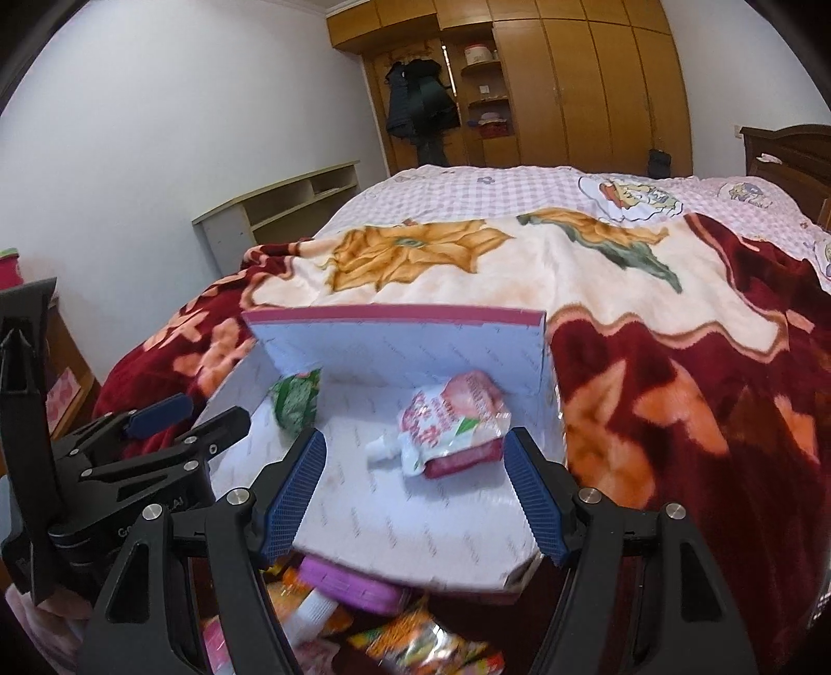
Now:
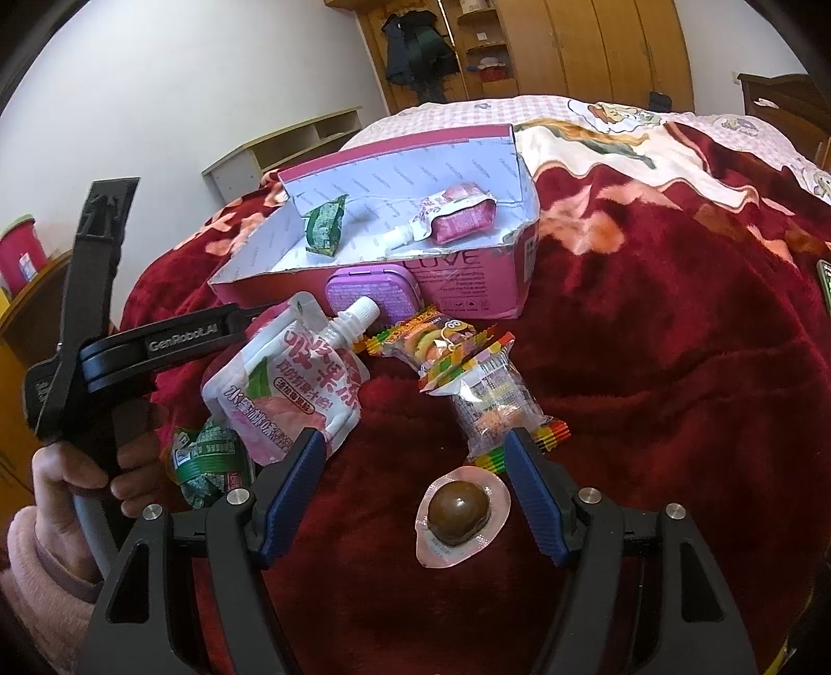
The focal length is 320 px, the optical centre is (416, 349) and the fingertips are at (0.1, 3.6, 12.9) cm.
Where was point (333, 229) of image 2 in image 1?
[306, 415]
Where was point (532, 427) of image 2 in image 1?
out of view
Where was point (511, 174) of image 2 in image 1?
[532, 367]
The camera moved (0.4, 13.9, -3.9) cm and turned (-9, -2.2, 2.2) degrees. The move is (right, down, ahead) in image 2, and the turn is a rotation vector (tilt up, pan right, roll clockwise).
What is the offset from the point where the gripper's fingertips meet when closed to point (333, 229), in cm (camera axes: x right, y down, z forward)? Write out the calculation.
Same point in image 1: (306, 415)
Lens distortion: too large to triangulate
Depth by eye ≈ 29.8 cm
Right of the camera ≈ -8.4 cm
Down from the camera ≈ -12.1 cm
From the fingertips = (right, down, depth) - fingertips = (-8.4, -12.1, 29.8) - (0.1, 3.6, 12.9) = (-8.5, -15.7, 16.9) cm
Between the fingers? no
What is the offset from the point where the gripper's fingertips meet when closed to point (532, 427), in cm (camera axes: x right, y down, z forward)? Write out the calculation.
Same point in image 1: out of view, so can't triangulate
Depth by eye ≈ 12.8 cm
Right of the camera ≈ 4.9 cm
Down from the camera ≈ 3.3 cm
From the fingertips = (right, down, depth) - fingertips = (4.9, 3.3, 12.8) - (0.1, 3.6, 12.9) = (4.8, -0.3, -0.1) cm
Between the fingers? maybe
